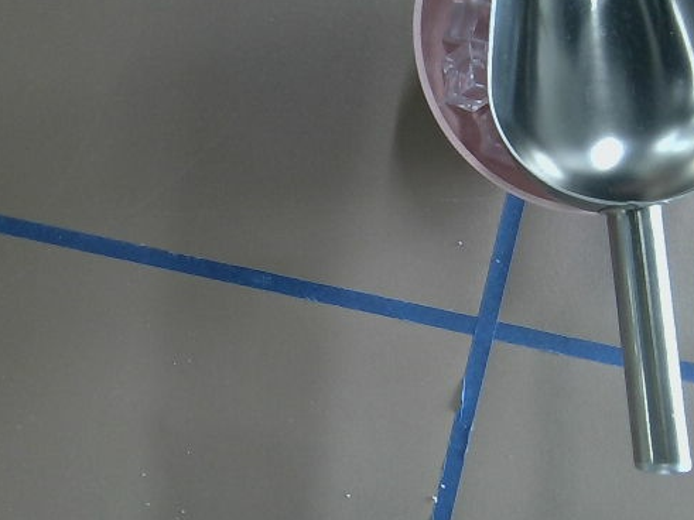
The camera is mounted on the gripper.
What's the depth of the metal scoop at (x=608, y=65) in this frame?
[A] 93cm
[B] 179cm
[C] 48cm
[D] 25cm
[D] 25cm

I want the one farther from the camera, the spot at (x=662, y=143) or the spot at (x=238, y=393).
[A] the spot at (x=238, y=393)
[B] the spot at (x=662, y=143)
[A] the spot at (x=238, y=393)

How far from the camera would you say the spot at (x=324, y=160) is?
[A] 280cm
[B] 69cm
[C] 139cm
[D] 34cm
[D] 34cm

